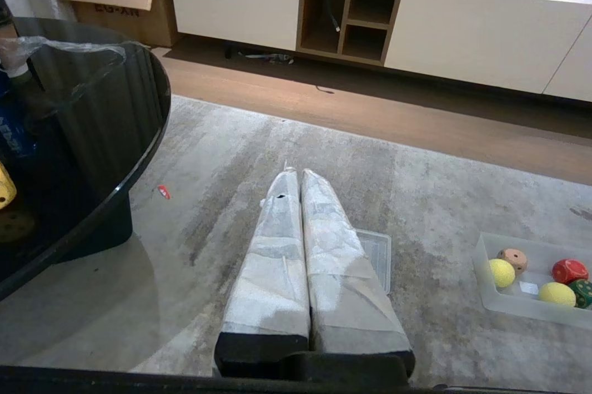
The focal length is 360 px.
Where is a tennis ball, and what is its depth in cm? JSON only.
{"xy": [501, 268], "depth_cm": 82.4}
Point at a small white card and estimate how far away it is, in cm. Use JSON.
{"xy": [528, 287], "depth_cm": 85.4}
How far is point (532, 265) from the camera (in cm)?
89.1
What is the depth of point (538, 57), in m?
1.241
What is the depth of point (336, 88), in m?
1.538
